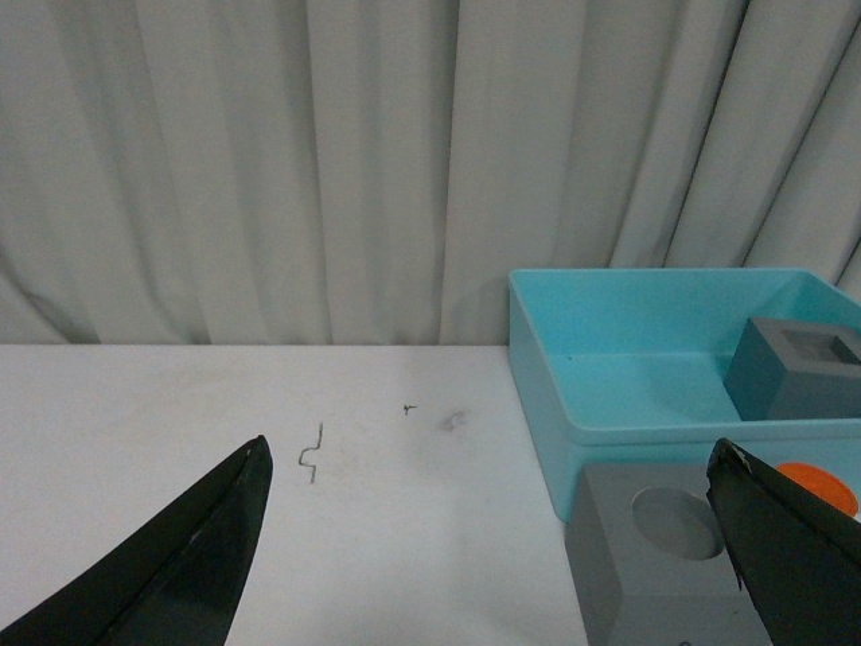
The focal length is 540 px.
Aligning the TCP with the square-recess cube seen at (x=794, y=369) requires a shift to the right.
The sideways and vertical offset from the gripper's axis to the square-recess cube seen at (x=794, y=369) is 0.28 meters right and 0.17 meters down.
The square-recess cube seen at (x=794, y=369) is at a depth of 0.42 meters.
